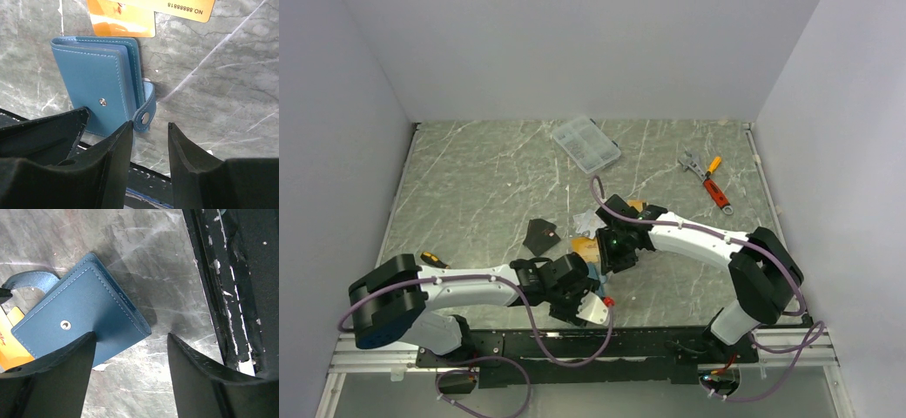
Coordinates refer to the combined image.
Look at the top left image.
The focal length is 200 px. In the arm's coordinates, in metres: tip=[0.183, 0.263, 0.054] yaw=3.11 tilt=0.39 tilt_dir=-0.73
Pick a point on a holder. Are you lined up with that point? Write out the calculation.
Holder: at (92, 83)
Spot straight below the gripper: (165, 94)
Offset right in the picture ≈ -0.058 m
Offset up in the picture ≈ 0.016 m
Picture right, in the arm's axes = (cos(yaw), sin(yaw)) = (cos(3.11), sin(3.11)) = (-1.000, 0.032)
Picture up, in the arm's axes = (-sin(yaw), cos(yaw)) = (-0.032, -1.000)
Move = offset right * picture right + offset up * picture up = -0.058 * (-1.000, 0.032) + 0.016 * (-0.032, -1.000) = (0.057, -0.018) m
Target = tip + move = (0.183, 0.263) + (0.057, -0.018) = (0.240, 0.245) m
Length of the move = sqrt(0.057^2 + (-0.018)^2) = 0.060 m
Lined up (within 0.02 m)? 0.060 >= 0.02, so no
